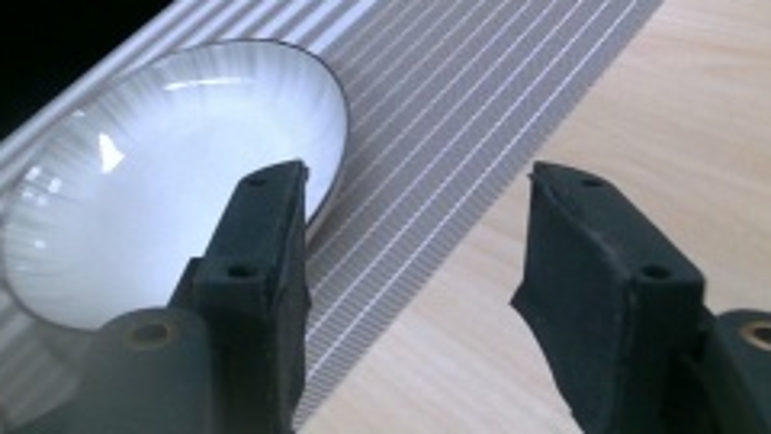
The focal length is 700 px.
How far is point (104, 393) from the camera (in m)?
0.062
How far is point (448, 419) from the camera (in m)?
0.246
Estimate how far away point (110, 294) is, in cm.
33.0
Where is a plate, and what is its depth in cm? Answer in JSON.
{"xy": [229, 107], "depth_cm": 39.6}
